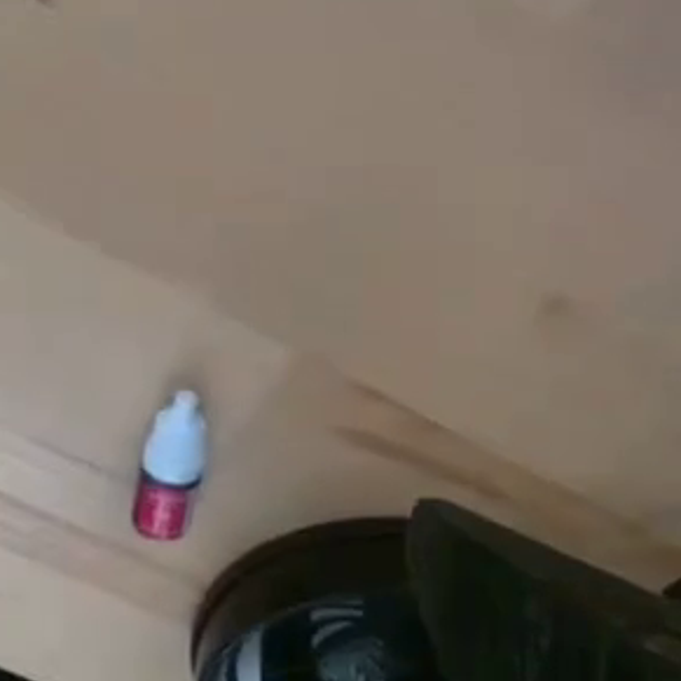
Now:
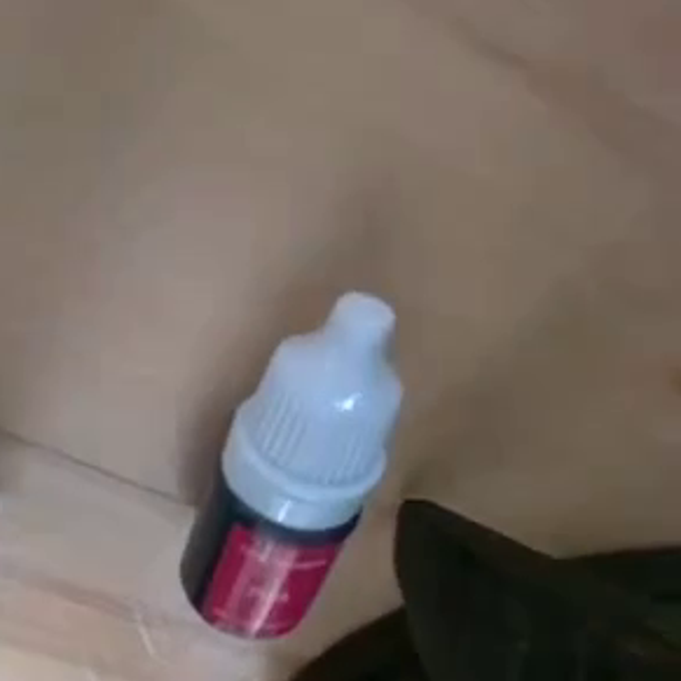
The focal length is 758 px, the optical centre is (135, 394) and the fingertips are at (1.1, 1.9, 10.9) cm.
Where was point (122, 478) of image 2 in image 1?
[98, 466]
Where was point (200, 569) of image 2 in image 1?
[134, 507]
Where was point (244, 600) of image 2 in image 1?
[152, 519]
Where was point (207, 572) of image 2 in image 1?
[137, 508]
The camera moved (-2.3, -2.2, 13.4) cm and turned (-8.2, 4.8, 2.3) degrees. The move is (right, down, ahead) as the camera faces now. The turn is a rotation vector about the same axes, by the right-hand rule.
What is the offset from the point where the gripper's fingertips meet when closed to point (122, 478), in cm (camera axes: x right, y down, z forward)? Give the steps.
Match in image 1: (98, 466)
Lens distortion: small
Without the rotation = (98, 466) rotated by (8.2, -4.8, -2.3) degrees = (35, 360)
Shift in y = 360 − 478 = -118 px
Pixels from centre = 360 − 394 = -34 px
Depth = (focal length × move down − pixels from centre × move ahead) / shift = (758 × (-2.2) − (-34) × 13.4) / (-118) = (-1667.6 − (-455.6)) / (-118) = -1212 / (-118) = 10.3 cm
Right of the camera = (x − centre x) × depth / focal length = (122 − 135) × 10.3 / 758 = -0.2 cm
Down from the camera = (y − centre y) × depth / focal length = (478 − 394) × 10.3 / 758 = 1.1 cm
Offset = (right, down, depth) − fingertips = (-0.2, 1.1, 10.3) − (1.1, 1.9, 10.9) = (-1.3, -0.8, -0.6) cm
If I closed now, would that point be between the fingertips? yes
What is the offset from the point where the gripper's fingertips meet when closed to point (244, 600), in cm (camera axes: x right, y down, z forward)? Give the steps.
Match in image 1: (152, 519)
Lens distortion: small
Without the rotation = (152, 519) rotated by (8.2, -4.8, -2.3) degrees = (91, 410)
Shift in y = 410 − 600 = -190 px
Pixels from centre = 410 − 394 = 16 px
Depth = (focal length × move down − pixels from centre × move ahead) / shift = (758 × (-2.2) − 16 × 13.4) / (-190) = (-1667.6 − 214.4) / (-190) = -1882 / (-190) = 9.9 cm
Right of the camera = (x − centre x) × depth / focal length = (244 − 135) × 9.9 / 758 = 1.4 cm
Down from the camera = (y − centre y) × depth / focal length = (600 − 394) × 9.9 / 758 = 2.7 cm
Offset = (right, down, depth) − fingertips = (1.4, 2.7, 9.9) − (1.1, 1.9, 10.9) = (0.3, 0.8, -1.0) cm
If I closed now, would that point be between the fingertips? yes
